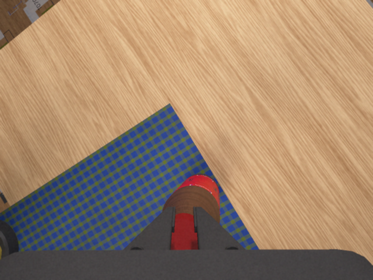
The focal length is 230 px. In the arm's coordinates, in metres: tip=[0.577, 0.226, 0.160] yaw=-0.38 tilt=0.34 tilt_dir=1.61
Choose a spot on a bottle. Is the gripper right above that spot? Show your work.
Bottle: pixel (184, 204)
Where the gripper would land: (204, 173)
Gap right in the picture ≈ -0.007 m
Gap up in the picture ≈ -0.009 m
Picture right, in the arm's axes = (cos(yaw), sin(yaw)) = (cos(-0.38), sin(-0.38)) = (0.929, -0.371)
Picture up, in the arm's axes = (-sin(yaw), cos(yaw)) = (0.371, 0.929)
Move = gap right * picture right + gap up * picture up = -0.007 * (0.929, -0.371) + (-0.009) * (0.371, 0.929) = (-0.010, -0.006) m
Target = tip + move = (0.577, 0.226) + (-0.010, -0.006) = (0.567, 0.220) m
Length of the move = sqrt((-0.010)^2 + (-0.006)^2) = 0.012 m
Lined up (within 0.02 m)? 0.012 < 0.02, so yes
